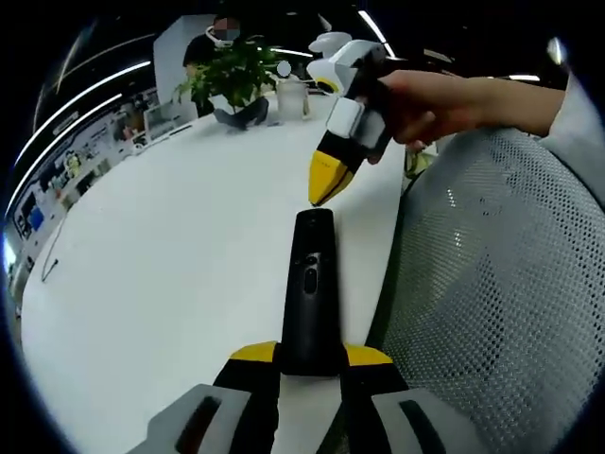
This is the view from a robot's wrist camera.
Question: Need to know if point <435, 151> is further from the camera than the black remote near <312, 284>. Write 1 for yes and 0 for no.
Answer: 1

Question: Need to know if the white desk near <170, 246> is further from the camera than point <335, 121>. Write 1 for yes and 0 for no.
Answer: 1

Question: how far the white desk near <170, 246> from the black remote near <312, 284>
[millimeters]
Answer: 180 millimeters

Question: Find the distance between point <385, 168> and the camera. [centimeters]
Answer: 30.8 centimeters

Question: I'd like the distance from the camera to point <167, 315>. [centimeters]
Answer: 13.6 centimeters

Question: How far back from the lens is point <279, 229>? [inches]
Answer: 8.2 inches

